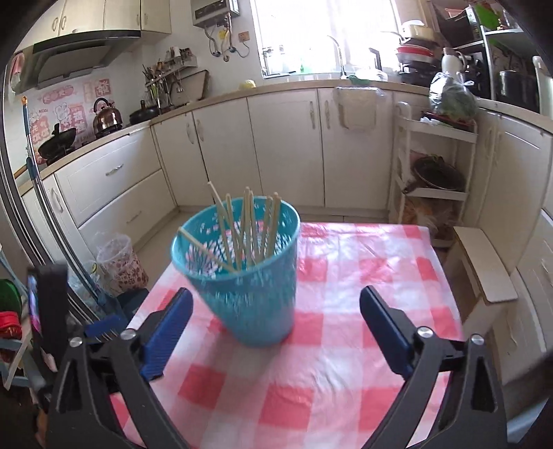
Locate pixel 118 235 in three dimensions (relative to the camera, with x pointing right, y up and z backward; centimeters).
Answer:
(-84.0, -2.3, -90.2)

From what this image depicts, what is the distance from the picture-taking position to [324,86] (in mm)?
829

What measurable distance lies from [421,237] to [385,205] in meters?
0.808

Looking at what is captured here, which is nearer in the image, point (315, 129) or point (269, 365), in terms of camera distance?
point (269, 365)

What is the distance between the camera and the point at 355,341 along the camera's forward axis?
0.238m

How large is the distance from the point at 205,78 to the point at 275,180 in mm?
1131

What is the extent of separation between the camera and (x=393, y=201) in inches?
39.12

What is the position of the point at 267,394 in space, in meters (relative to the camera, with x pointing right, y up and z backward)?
(-0.011, -0.192, -0.196)

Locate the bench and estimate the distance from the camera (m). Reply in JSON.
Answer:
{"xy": [345, 362], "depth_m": 0.217}

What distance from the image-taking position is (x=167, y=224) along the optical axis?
4.810ft

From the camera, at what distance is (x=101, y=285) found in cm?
72.8

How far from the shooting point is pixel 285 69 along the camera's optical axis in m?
1.271

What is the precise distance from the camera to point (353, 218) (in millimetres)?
1201

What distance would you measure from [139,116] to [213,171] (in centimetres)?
78.7

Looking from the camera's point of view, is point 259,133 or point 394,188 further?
point 259,133

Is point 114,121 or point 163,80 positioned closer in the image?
point 114,121

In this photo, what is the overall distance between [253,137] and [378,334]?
1164 millimetres

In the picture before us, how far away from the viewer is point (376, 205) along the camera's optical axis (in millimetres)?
1115
